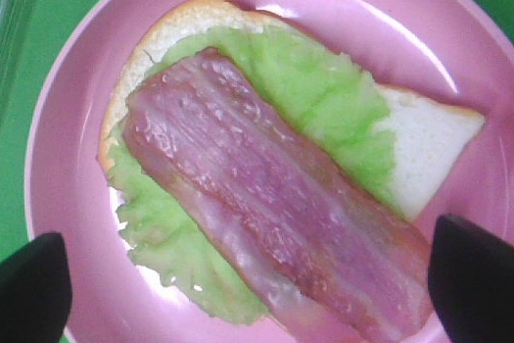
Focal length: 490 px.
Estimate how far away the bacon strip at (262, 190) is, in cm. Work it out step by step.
Actual size ≈ 13.6 cm
Endpoints: (150, 77), (407, 335)
Size in pixels = √((407 - 150)² + (335 - 77)²) = 364 px
Distance from the camera = focal length · actual size / size in pixels = 490 · 13.6 / 364 = 18.3 cm
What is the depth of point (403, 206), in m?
0.182
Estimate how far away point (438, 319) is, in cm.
19.3
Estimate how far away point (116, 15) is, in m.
0.206
